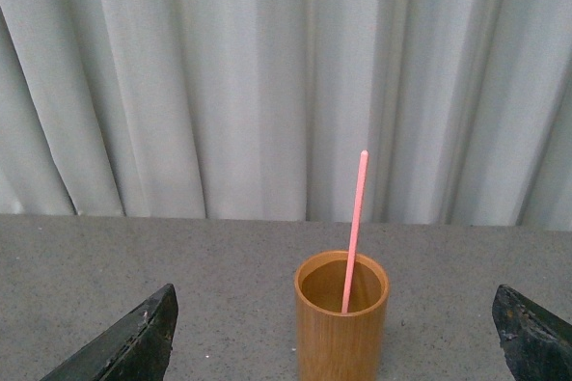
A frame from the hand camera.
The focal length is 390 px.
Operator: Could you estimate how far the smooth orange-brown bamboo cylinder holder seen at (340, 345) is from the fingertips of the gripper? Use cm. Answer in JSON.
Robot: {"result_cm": 23.4}
